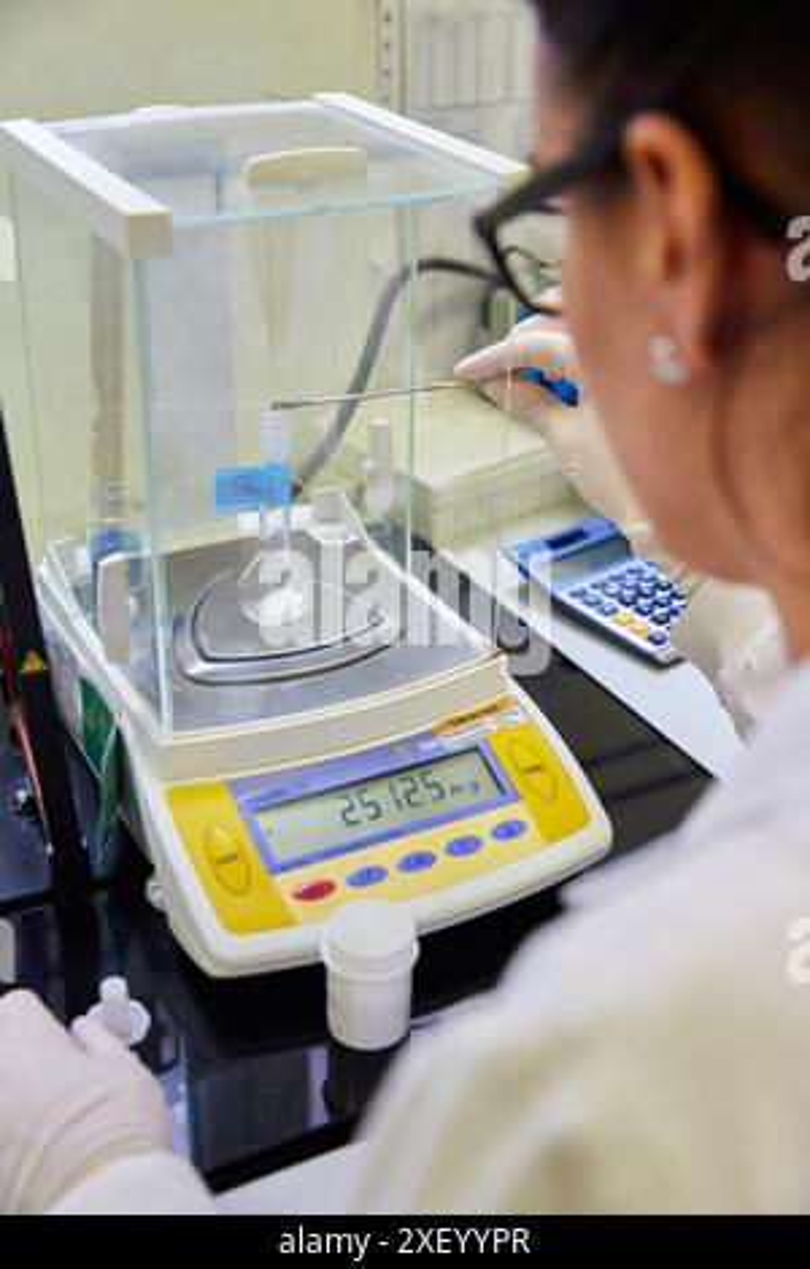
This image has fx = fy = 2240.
<question>Which is at a greater distance from the camera, the calculator or the white plastic jar?</question>
<answer>calculator</answer>
<question>depth check: the black eyeglasses vs the clear plastic bottle located at (x=274, y=552), which is farther</question>
<answer>clear plastic bottle</answer>
<question>Need to know the nearer one: the spot at pixel (x=90, y=673) or the spot at pixel (x=803, y=876).</question>
<answer>spot at pixel (x=803, y=876)</answer>
<question>Depth order question: does the spot at pixel (x=573, y=544) come after the spot at pixel (x=449, y=649) going away from the camera?</question>
<answer>yes</answer>
<question>Find the distance between the white plastic jar located at (x=368, y=973) and the black eyeglasses located at (x=544, y=209). I need it in mm. Number only.</question>
<answer>389</answer>
